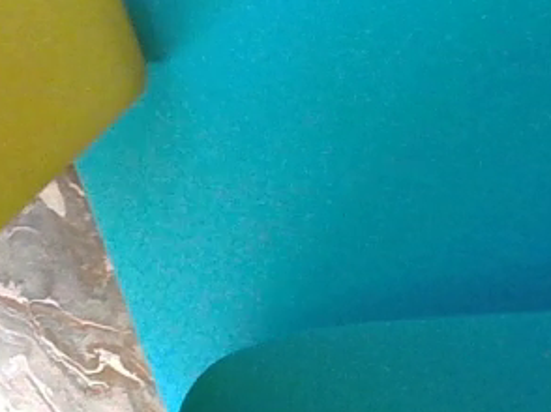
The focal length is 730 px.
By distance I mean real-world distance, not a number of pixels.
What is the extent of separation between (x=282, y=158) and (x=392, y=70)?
1.7 cm

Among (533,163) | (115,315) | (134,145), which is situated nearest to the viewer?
(533,163)

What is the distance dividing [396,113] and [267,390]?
1.43 inches

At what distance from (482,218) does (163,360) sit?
0.06 metres

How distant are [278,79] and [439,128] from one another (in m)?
0.02

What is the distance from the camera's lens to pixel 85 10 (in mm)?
75

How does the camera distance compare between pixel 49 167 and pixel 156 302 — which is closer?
pixel 49 167

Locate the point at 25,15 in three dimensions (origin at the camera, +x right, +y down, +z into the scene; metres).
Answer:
(-0.024, -0.018, 0.068)

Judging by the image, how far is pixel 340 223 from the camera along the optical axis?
7.6 centimetres

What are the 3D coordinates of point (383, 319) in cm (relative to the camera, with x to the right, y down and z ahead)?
(1.1, 1.1, 7.6)

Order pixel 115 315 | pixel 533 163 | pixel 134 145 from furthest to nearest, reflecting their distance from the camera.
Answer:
pixel 115 315, pixel 134 145, pixel 533 163

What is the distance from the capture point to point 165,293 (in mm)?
100

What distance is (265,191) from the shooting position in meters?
0.08

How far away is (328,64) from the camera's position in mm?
70

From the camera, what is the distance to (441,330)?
70mm

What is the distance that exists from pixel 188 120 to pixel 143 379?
0.05m

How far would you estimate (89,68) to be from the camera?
0.245 ft

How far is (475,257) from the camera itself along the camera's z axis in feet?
0.22

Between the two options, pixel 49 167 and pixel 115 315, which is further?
pixel 115 315

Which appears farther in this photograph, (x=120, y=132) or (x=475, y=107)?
(x=120, y=132)

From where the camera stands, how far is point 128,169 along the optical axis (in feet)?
0.32

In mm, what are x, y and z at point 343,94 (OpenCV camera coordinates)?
(6, -10, 70)
